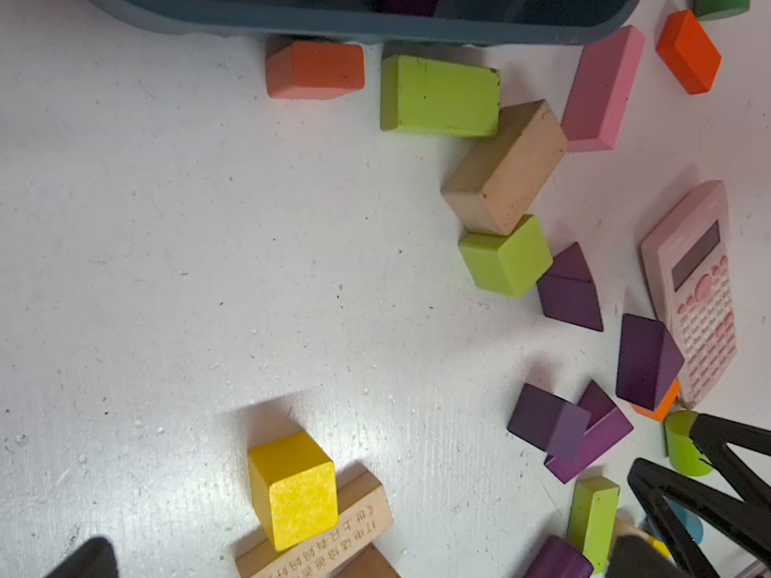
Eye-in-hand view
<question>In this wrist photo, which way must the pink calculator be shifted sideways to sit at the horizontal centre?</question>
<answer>left</answer>
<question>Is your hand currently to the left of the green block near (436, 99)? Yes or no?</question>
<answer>Yes</answer>
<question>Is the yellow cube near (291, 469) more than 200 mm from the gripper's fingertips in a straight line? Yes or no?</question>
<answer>No</answer>
